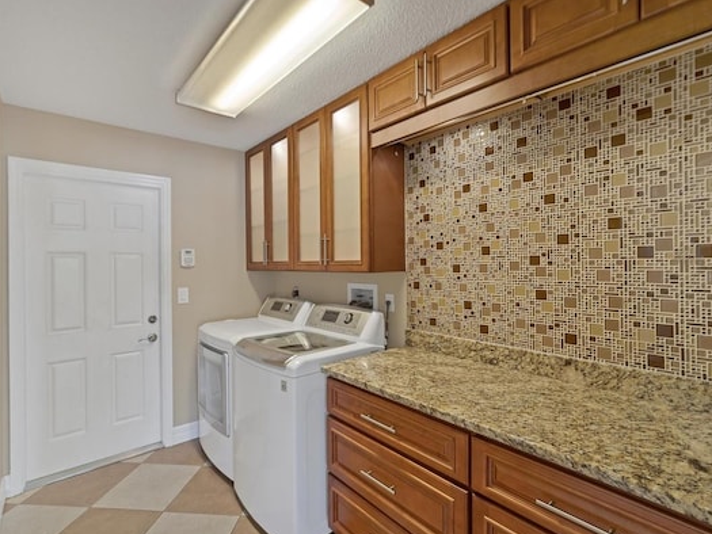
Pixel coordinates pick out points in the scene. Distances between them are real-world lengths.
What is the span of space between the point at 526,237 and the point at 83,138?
8.76 feet

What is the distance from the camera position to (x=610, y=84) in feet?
4.54

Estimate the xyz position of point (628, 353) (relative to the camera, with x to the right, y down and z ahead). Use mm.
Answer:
(959, 303, 1373)

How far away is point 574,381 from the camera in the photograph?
148cm

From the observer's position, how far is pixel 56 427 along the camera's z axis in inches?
90.9

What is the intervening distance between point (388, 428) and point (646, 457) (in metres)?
0.78

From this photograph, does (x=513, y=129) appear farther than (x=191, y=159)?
No

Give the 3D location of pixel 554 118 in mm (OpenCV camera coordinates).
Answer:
(788, -594, 1542)

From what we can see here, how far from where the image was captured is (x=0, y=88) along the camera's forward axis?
195 centimetres

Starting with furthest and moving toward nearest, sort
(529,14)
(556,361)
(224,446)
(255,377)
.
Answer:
(224,446)
(255,377)
(556,361)
(529,14)

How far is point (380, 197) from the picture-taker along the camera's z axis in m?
1.99

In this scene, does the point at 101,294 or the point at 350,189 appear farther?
the point at 101,294

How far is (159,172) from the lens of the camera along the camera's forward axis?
8.78 feet

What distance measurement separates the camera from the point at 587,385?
144 centimetres

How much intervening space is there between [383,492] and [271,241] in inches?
71.0

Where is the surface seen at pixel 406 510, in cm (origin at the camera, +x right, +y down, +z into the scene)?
(18, 87, 137)

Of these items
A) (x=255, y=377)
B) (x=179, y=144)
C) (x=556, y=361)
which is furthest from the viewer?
(x=179, y=144)

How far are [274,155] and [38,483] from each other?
8.22ft

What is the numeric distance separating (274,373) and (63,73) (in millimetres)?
1777

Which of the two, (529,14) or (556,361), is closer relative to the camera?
(529,14)

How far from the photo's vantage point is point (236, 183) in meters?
3.05

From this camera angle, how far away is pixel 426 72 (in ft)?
5.32

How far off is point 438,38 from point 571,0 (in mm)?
510
